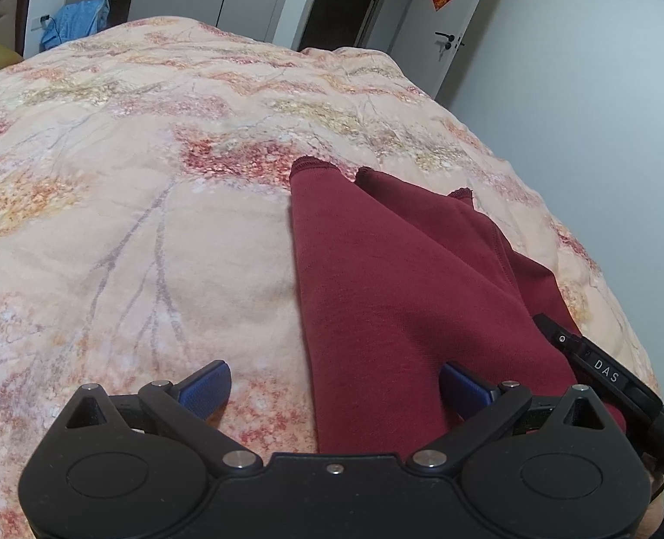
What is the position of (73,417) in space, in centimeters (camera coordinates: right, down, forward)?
(-7.3, 4.0, 6.2)

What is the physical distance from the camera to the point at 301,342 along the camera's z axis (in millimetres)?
164

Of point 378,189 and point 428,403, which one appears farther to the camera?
point 378,189

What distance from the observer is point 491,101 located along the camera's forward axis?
1759 mm

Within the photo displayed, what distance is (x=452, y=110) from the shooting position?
2.143m

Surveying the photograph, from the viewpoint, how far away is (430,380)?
0.132 meters

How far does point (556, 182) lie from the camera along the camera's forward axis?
133.7 centimetres

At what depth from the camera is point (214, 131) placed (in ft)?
1.099

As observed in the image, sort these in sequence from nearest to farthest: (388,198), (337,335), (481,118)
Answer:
(337,335) → (388,198) → (481,118)

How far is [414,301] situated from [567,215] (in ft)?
5.311

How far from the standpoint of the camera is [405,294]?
0.505ft

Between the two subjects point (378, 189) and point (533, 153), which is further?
point (533, 153)

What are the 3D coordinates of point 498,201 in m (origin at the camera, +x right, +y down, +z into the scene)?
(0.228, -0.097, 0.397)

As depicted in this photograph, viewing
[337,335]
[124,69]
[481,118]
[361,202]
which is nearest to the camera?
[337,335]

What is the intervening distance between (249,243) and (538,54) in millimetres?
2129

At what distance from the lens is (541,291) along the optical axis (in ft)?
0.842

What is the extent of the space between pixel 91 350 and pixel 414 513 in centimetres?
16.0

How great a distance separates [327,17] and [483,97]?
248.7 cm

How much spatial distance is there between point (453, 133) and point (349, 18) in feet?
12.456

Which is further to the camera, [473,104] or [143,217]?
[473,104]

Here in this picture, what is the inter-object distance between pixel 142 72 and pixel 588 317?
836 mm

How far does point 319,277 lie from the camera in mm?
167

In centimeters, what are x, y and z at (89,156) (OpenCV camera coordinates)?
(-23.7, -11.4, 23.8)
